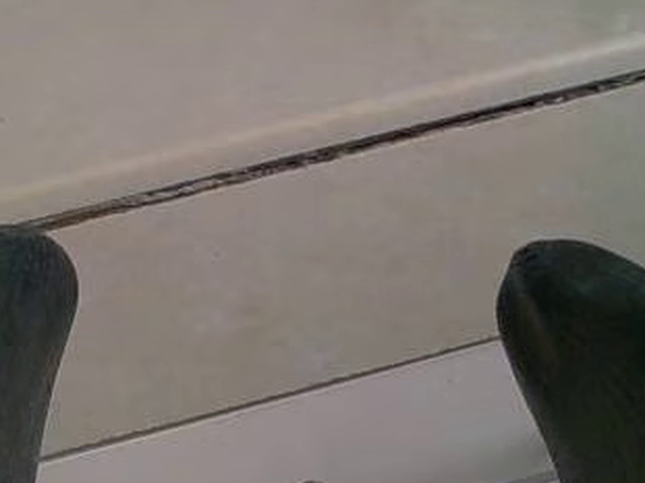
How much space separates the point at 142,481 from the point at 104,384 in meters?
0.043

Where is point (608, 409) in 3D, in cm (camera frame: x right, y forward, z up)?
(2.6, 8.2, -1.5)

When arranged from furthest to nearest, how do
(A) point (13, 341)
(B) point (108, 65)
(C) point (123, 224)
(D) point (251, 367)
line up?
(B) point (108, 65)
(D) point (251, 367)
(C) point (123, 224)
(A) point (13, 341)

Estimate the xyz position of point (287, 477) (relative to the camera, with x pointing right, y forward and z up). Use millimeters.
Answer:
(-12, 273, -74)

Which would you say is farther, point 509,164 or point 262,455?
point 262,455

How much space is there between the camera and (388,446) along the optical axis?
0.276 metres

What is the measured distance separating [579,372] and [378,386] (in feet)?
0.586

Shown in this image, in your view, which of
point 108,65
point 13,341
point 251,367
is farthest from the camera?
point 108,65

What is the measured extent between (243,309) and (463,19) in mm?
115

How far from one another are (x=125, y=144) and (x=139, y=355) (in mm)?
58

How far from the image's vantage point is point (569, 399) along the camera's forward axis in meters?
0.090

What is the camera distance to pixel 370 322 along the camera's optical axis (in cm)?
24.5

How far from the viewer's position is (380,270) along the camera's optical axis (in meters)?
0.237

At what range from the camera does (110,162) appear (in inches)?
8.30

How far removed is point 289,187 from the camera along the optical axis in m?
0.218

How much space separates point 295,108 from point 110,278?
0.066 metres

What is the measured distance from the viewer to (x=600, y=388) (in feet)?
0.274

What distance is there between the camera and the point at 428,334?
253 mm

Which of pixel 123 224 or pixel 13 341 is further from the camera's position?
pixel 123 224

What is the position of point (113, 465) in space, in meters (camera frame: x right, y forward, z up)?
(-0.063, 0.253, -0.067)

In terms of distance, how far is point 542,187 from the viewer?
9.30 inches

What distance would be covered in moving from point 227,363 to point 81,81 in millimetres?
108

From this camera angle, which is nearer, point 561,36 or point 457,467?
point 561,36
